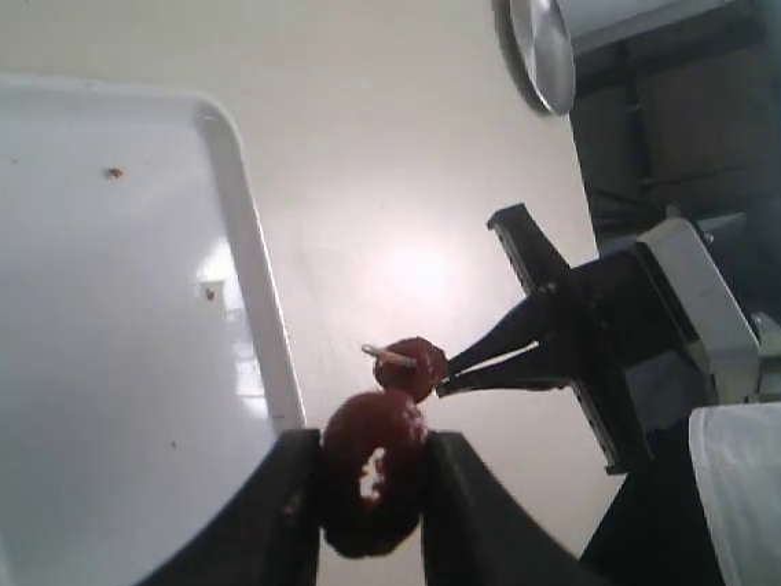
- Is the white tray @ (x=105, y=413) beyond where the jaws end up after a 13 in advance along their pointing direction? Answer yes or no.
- No.
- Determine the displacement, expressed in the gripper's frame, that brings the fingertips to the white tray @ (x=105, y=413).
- Left: 12.4 cm, down: 8.8 cm and forward: 17.5 cm.
